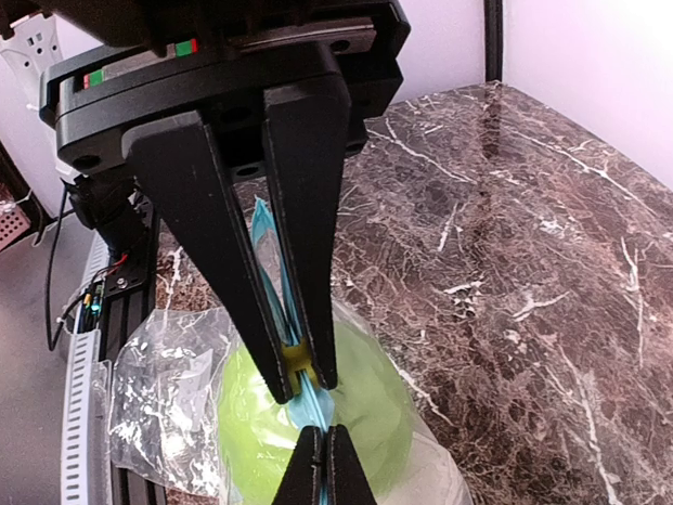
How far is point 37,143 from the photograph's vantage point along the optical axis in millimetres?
506

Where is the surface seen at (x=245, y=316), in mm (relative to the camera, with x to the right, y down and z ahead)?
(-22, 16, 87)

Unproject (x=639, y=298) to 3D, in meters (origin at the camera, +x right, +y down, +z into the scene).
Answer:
(0.311, 0.047, 0.291)

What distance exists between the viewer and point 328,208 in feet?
0.278

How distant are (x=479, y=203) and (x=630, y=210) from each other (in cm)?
21.1

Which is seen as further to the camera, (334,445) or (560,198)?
(560,198)

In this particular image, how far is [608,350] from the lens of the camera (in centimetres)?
26.6

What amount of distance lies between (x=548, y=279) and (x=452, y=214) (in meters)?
0.138

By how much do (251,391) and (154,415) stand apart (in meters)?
0.256

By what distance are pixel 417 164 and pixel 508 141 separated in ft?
0.520

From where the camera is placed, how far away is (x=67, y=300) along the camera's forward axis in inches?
16.82

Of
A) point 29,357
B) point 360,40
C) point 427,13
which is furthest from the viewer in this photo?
point 427,13

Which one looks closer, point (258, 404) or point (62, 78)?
point (62, 78)

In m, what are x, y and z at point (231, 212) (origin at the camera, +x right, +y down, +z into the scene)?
(-0.023, -0.009, 0.079)

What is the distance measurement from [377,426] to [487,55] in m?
0.830

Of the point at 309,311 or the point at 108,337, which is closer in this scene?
the point at 309,311

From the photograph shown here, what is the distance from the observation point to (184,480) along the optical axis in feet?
0.810

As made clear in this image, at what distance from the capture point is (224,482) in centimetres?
24.4

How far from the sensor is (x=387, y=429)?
111 mm

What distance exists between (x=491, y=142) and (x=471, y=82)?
31.5cm

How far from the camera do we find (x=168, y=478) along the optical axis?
0.248 meters

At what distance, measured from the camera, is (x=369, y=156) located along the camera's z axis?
53.8cm

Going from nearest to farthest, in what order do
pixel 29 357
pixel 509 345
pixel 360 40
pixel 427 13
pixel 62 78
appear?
pixel 62 78 → pixel 360 40 → pixel 509 345 → pixel 29 357 → pixel 427 13
